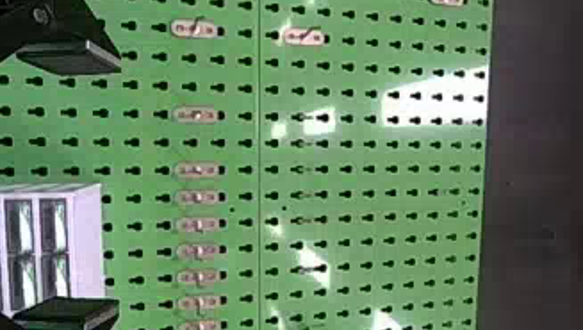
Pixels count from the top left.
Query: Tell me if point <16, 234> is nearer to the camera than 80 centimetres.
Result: Yes
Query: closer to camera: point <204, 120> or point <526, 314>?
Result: Point <204, 120>
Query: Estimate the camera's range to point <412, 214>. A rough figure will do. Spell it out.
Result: Eighty-one centimetres
